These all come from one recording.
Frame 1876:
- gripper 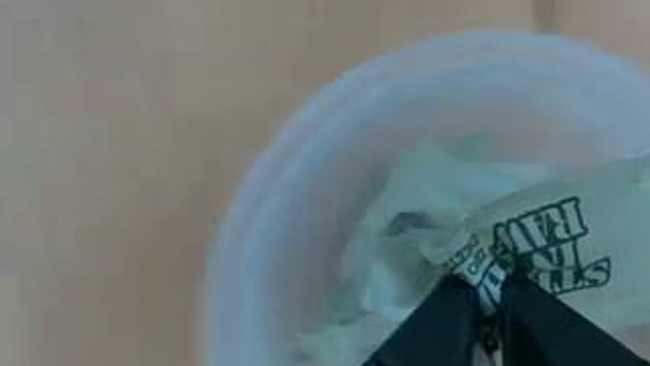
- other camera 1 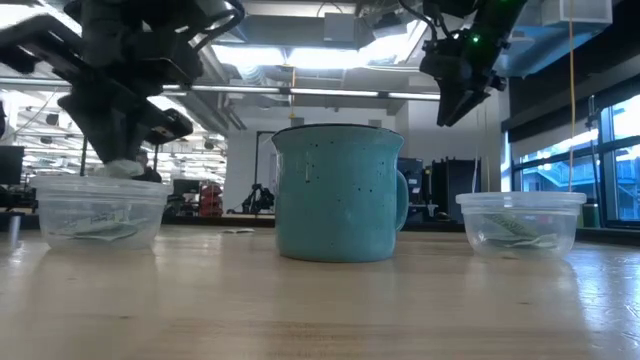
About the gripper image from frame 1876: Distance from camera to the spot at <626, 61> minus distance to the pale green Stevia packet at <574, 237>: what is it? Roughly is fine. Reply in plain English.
Subtracting the depth of the pale green Stevia packet at <574, 237> from that of the spot at <626, 61> gives 7 cm.

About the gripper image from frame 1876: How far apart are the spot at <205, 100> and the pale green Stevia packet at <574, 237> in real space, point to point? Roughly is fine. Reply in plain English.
The pale green Stevia packet at <574, 237> lies at a distance from the spot at <205, 100> of about 10 cm.

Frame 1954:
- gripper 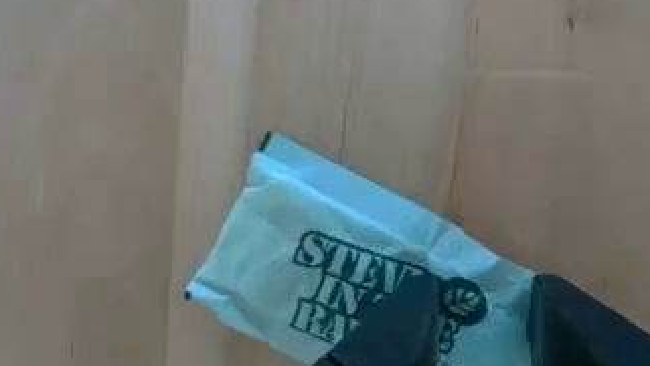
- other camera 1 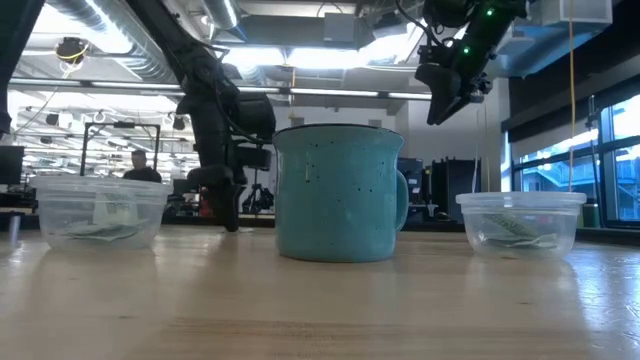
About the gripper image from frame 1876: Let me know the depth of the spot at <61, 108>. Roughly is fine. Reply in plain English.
The camera sees the spot at <61, 108> at a depth of 17 cm.

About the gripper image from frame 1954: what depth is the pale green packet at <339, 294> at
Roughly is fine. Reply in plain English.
The estimated depth of the pale green packet at <339, 294> from the camera is 10 cm.

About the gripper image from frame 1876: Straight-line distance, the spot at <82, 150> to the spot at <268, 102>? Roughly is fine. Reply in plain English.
The distance of the spot at <82, 150> from the spot at <268, 102> is about 5 cm.

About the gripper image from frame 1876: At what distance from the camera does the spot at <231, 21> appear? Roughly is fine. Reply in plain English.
The estimated depth of the spot at <231, 21> from the camera is 17 cm.

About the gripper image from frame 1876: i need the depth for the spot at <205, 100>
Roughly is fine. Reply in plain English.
From where the picture was taken, the spot at <205, 100> is about 17 cm away.

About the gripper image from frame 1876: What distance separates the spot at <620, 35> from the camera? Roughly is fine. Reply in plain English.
The estimated depth of the spot at <620, 35> from the camera is 17 cm.

